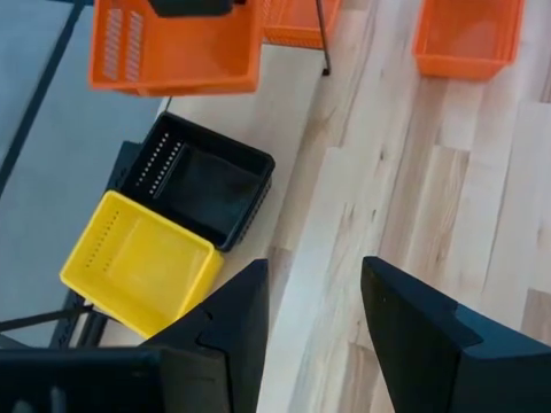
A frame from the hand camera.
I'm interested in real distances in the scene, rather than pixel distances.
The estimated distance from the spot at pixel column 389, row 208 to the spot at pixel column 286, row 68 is 24cm.
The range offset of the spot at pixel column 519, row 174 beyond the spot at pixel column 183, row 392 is 40cm.
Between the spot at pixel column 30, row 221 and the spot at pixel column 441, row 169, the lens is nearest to the spot at pixel column 441, row 169.
